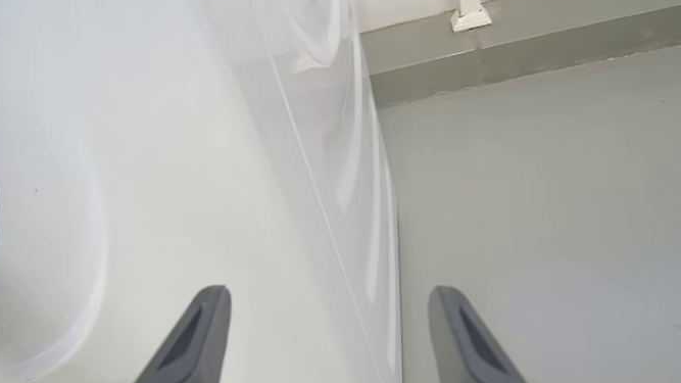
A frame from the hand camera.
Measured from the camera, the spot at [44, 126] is 207 millimeters away.
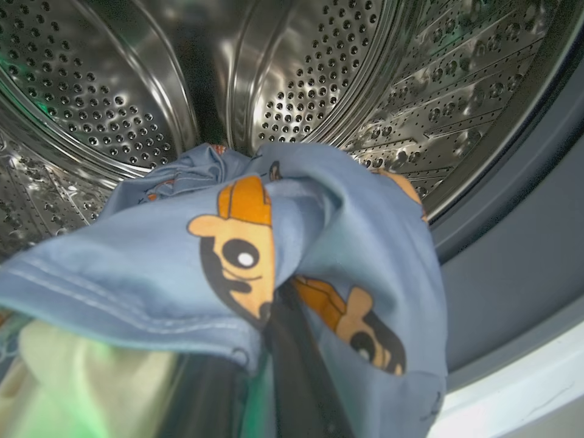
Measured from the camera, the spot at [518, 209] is 146 millimeters away.
